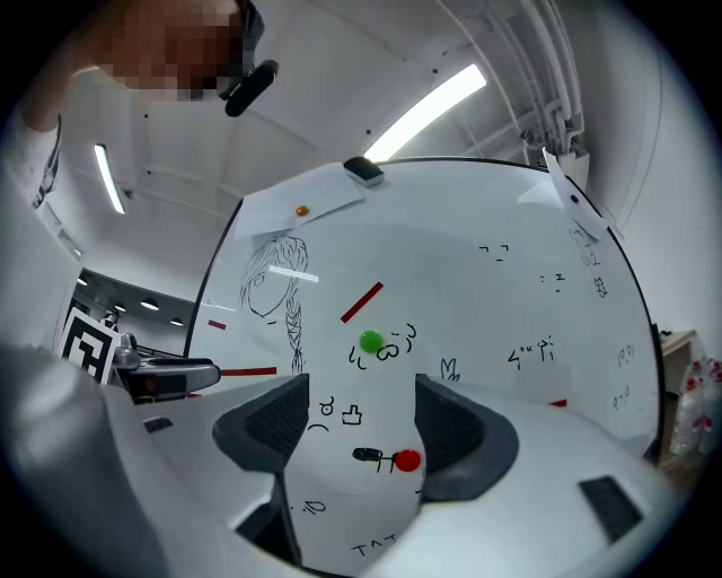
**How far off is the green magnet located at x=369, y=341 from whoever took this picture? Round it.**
roughly 9 inches

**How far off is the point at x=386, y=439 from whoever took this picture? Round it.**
roughly 6 inches

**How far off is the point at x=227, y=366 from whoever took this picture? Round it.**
roughly 9 inches

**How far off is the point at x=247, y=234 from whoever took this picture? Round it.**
roughly 13 inches

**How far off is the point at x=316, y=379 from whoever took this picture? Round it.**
roughly 8 inches

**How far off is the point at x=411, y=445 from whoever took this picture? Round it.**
roughly 6 inches

